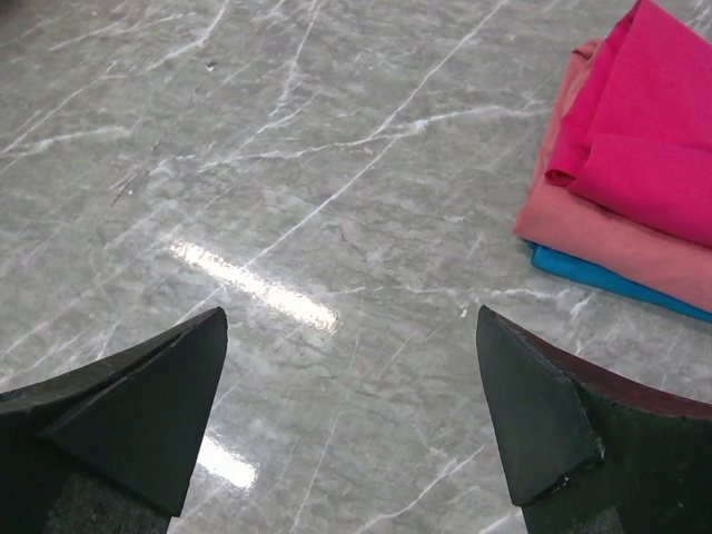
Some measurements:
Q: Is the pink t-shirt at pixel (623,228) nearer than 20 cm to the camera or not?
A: Nope
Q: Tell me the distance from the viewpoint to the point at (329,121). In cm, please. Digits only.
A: 42.6
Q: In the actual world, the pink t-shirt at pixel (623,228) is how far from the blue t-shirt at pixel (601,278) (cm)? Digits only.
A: 4.6
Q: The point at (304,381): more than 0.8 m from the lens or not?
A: Nope
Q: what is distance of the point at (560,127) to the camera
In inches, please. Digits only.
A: 13.5
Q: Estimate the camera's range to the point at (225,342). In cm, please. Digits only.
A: 14.9
